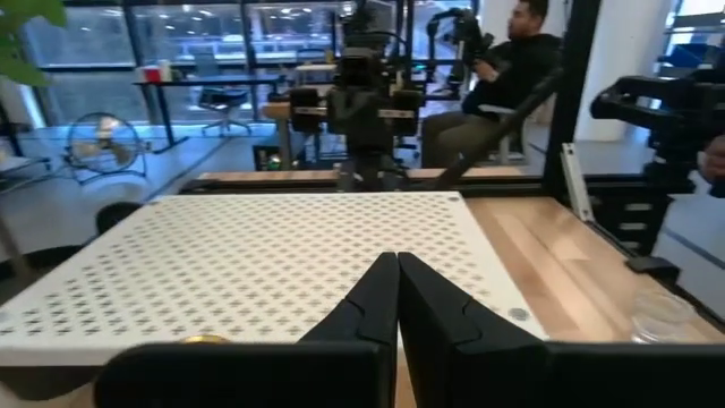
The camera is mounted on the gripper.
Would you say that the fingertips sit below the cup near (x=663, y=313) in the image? no
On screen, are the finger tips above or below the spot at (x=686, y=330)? above
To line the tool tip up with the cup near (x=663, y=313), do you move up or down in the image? down
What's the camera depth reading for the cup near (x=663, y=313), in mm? ~303mm
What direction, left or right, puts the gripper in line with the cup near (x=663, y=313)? right
